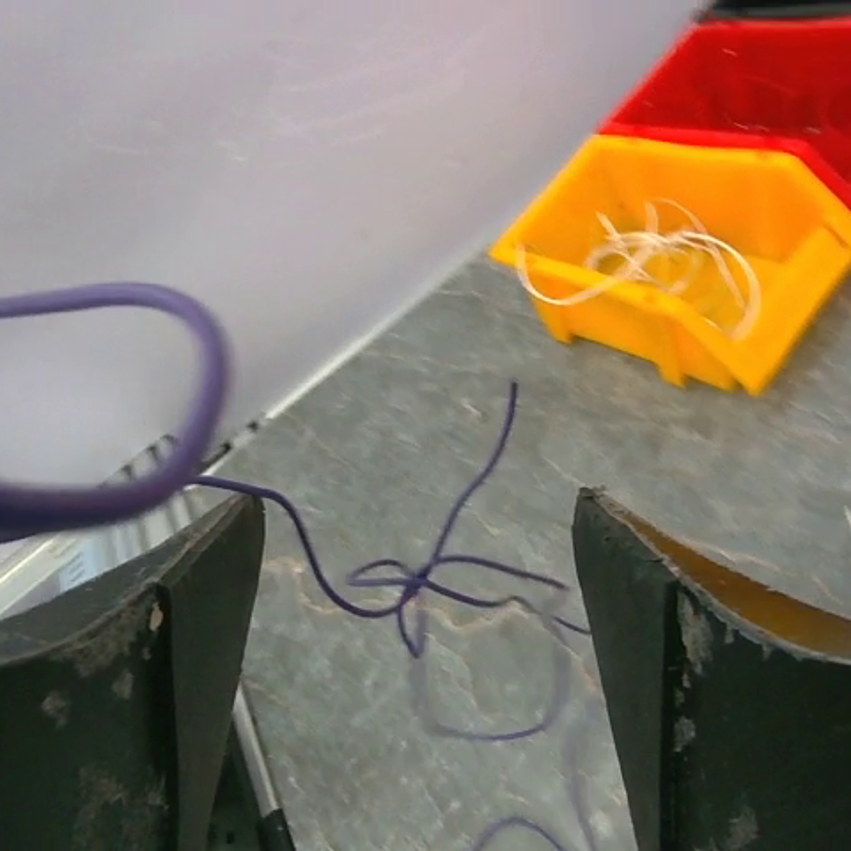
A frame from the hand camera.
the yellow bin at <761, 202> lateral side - right
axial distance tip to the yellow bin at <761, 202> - 279 mm
